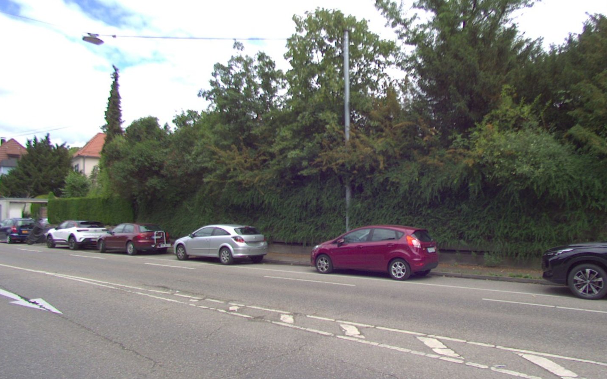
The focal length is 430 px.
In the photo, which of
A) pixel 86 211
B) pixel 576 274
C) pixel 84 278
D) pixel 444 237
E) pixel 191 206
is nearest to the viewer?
pixel 576 274

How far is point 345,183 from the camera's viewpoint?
1622cm

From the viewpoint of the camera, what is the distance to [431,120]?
14160 mm

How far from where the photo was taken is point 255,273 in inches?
492

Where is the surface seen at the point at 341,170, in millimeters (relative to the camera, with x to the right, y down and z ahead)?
(1426, -669, 15784)

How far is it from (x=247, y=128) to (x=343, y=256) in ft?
30.1

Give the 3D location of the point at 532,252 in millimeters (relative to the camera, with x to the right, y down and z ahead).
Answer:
(6824, 1800, 12190)

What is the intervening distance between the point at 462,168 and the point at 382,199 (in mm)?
3550

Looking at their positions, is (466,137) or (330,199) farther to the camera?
(330,199)

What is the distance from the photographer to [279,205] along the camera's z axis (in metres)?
17.9

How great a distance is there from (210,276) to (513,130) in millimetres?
9532

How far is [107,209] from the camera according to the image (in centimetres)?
2756

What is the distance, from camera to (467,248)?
1359 cm

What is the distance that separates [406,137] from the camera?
1565 centimetres

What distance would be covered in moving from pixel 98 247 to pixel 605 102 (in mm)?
21110

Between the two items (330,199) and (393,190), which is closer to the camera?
(393,190)

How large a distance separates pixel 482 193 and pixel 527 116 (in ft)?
10.4

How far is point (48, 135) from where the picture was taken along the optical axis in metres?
48.4

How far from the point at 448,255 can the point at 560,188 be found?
4.08m

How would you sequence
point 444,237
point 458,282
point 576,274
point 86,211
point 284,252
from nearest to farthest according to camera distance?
1. point 576,274
2. point 458,282
3. point 444,237
4. point 284,252
5. point 86,211

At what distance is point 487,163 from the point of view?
40.8 feet

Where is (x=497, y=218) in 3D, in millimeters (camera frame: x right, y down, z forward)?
(5963, 847, 12646)
